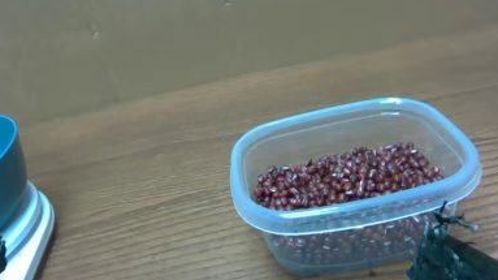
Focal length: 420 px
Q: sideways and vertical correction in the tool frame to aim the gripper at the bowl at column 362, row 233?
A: Right 9.2 cm; down 11.6 cm.
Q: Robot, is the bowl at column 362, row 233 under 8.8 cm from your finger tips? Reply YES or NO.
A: NO.
